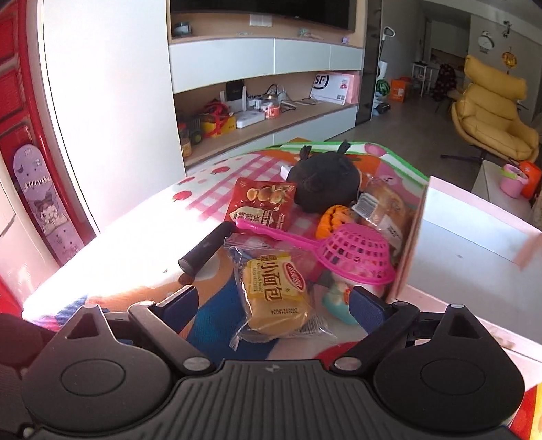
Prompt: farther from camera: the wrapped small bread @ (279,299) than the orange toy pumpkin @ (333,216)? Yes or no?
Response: No.

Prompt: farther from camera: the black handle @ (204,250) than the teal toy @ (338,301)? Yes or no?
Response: Yes.

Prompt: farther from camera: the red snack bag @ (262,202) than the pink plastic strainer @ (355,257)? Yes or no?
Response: Yes.

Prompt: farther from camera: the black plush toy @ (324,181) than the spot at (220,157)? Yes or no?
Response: No.

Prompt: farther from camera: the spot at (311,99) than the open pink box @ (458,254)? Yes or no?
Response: Yes.

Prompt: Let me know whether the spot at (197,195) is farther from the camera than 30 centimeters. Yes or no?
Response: Yes.

